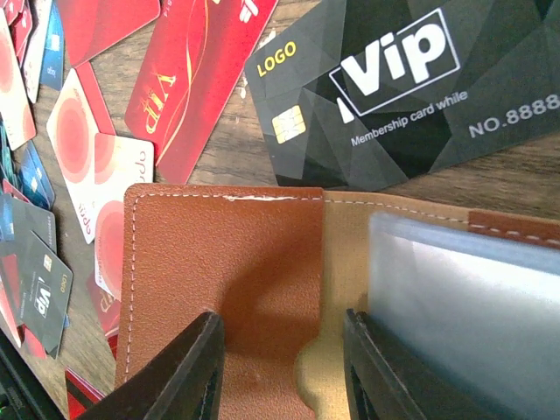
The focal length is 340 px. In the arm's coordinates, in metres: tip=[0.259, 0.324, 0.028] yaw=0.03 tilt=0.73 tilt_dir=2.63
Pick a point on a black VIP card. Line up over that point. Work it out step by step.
Black VIP card: pixel (393, 87)
Spot straight below the gripper: (283, 333)
Offset right in the image ≈ 0.024 m
Offset up in the image ≈ 0.066 m
Image right, in the arm's axes = (cos(yaw), sin(yaw)) = (cos(0.03), sin(0.03)) = (1.000, 0.030)
Image up, in the arm's axes = (-sin(yaw), cos(yaw)) = (-0.030, 1.000)
Move = offset right × image right + offset up × image up = 0.024 × (1.000, 0.030) + 0.066 × (-0.030, 1.000) = (0.022, 0.067) m
Target = tip + move = (0.259, 0.324) + (0.022, 0.067) = (0.281, 0.391) m
Length of the move = √(0.022² + 0.067²) = 0.071 m
Lined up to begin with (within 0.02 m)? 0.071 ≥ 0.02, so no
